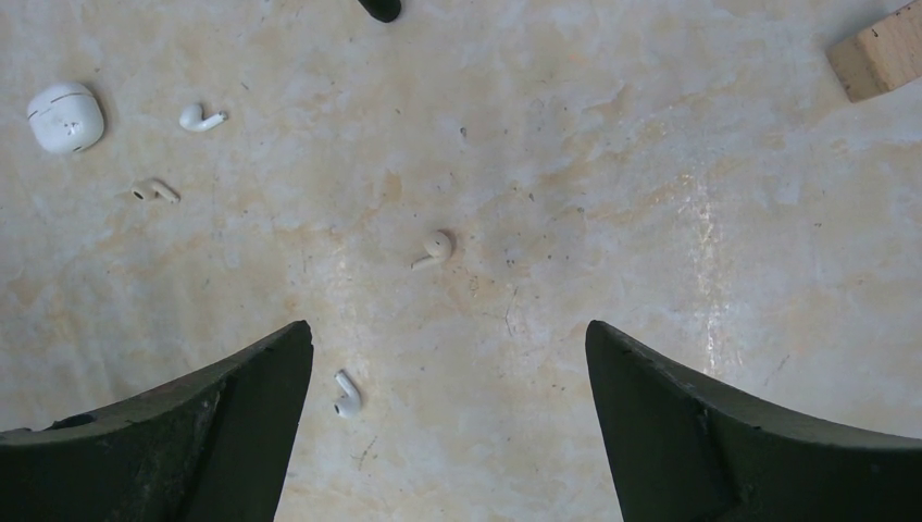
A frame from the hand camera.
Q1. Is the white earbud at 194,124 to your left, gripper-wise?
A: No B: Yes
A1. B

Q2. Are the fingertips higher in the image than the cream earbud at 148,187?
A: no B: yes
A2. A

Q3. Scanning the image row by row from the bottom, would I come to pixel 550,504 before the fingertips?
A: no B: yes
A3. B

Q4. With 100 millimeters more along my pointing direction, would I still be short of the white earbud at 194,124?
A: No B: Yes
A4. B

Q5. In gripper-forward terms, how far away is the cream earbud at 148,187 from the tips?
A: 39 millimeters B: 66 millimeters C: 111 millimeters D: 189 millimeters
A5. D

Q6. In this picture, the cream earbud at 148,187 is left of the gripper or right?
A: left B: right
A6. A

